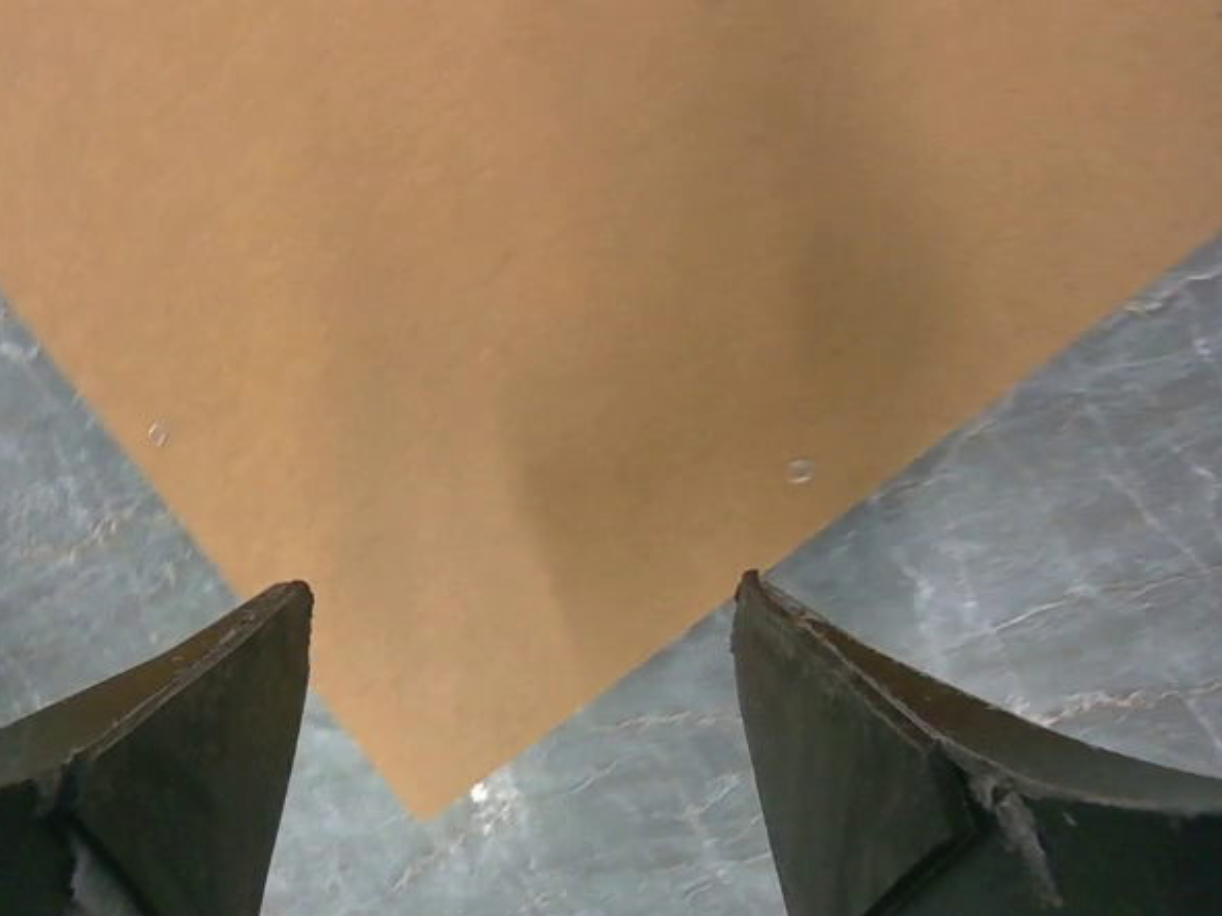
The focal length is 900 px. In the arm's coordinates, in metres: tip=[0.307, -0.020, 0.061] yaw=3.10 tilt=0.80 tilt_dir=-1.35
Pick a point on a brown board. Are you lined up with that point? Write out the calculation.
Brown board: pixel (499, 267)
Spot straight below the gripper: (582, 546)
Offset right in the image ≈ -0.019 m
Offset up in the image ≈ 0.061 m
Image right, in the arm's axes = (cos(yaw), sin(yaw)) = (cos(3.10), sin(3.10)) = (-0.999, 0.042)
Image up, in the arm's axes = (-sin(yaw), cos(yaw)) = (-0.042, -0.999)
Move = offset right * image right + offset up * image up = -0.019 * (-0.999, 0.042) + 0.061 * (-0.042, -0.999) = (0.016, -0.062) m
New position = tip + move = (0.307, -0.020) + (0.016, -0.062) = (0.323, -0.082) m
Distance to move = sqrt(0.016^2 + (-0.062)^2) = 0.064 m
Lined up (within 0.02 m)? 0.064 >= 0.02, so no
